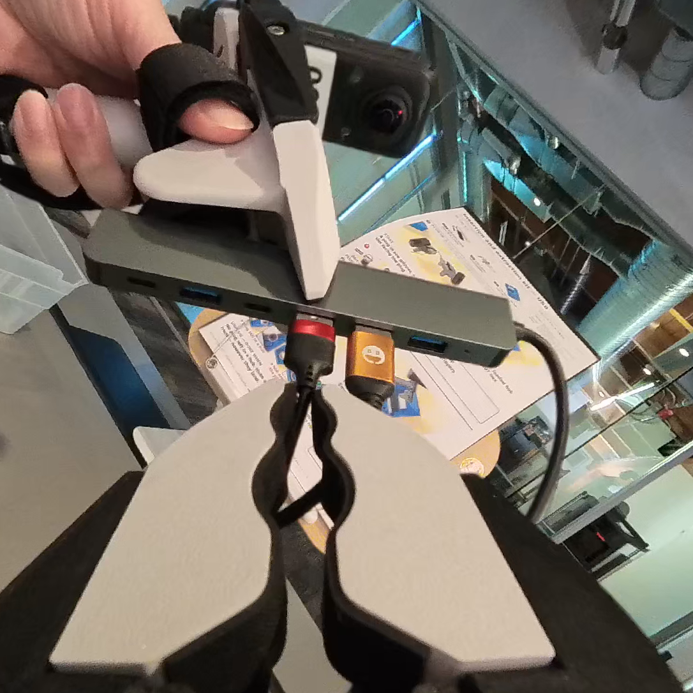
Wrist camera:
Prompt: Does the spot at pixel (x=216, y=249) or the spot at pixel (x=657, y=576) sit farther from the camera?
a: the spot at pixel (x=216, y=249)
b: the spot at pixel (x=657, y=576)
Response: b

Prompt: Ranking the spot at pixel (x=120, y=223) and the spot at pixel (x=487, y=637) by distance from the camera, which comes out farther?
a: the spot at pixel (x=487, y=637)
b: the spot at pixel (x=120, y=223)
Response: b

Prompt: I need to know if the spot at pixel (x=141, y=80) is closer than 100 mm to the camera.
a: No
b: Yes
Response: a

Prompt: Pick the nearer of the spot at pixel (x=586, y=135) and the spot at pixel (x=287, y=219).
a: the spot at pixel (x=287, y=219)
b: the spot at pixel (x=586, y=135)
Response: a

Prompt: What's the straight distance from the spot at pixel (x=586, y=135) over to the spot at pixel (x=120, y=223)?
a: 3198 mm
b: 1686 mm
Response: a

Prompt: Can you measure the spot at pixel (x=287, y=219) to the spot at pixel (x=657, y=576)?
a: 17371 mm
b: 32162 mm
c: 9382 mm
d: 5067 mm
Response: d

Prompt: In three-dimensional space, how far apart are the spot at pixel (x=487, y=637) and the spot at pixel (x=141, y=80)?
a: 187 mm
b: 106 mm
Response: a

